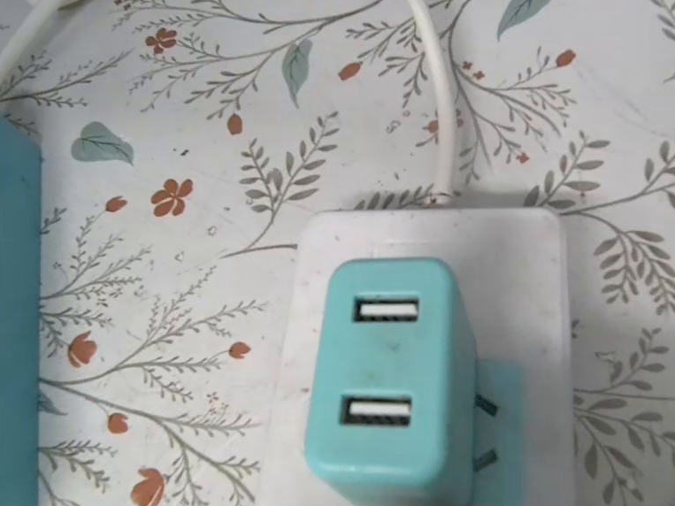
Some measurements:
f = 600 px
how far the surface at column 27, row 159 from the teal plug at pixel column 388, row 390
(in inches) 8.3 inches
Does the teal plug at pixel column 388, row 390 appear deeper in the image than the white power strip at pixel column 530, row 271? Nope
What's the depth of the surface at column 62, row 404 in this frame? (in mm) 214 millimeters
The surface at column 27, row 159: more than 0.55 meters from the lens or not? Nope
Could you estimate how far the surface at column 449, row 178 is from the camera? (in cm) 20.2 centimeters
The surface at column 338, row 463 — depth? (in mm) 101 millimeters
